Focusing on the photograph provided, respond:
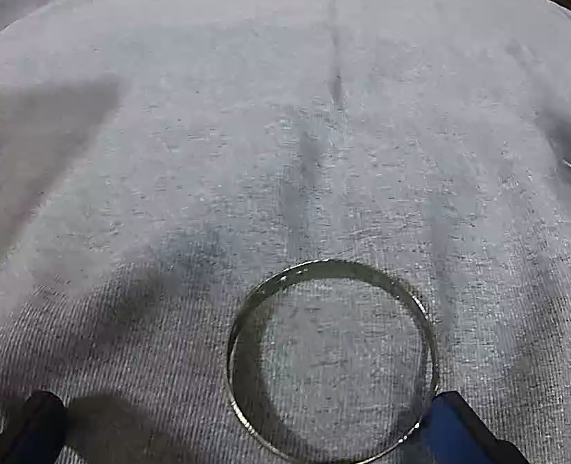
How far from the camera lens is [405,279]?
13.6 cm

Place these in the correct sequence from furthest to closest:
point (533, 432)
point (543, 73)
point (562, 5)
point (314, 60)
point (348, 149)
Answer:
point (562, 5) > point (543, 73) > point (314, 60) > point (348, 149) > point (533, 432)

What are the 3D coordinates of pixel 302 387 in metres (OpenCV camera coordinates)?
(0.005, 0.043, 0.113)

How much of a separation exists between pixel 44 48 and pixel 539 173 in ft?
1.133

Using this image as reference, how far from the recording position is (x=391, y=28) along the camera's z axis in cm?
28.3

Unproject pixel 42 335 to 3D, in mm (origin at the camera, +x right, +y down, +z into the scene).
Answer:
(-77, 32, 117)

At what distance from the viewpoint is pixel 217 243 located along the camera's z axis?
144 mm

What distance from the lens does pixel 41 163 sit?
181 millimetres

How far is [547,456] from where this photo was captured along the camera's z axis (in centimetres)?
9.7

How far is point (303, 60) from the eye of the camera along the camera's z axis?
23.6cm

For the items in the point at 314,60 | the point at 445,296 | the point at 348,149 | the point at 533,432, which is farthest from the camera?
the point at 314,60

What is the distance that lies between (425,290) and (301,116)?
0.103 metres

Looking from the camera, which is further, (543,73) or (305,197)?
(543,73)

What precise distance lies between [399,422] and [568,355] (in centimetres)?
6.9

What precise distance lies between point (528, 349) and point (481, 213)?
0.059 meters

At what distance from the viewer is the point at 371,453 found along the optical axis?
101 mm

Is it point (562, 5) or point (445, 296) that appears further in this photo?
point (562, 5)

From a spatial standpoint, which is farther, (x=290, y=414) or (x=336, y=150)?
(x=336, y=150)

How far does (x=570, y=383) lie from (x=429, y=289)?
6.1 centimetres

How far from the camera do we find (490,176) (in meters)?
0.175

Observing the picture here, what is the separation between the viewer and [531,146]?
0.195m

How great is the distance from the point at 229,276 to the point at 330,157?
0.072m

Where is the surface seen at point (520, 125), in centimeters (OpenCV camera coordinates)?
(13.2, -6.2, 20.8)
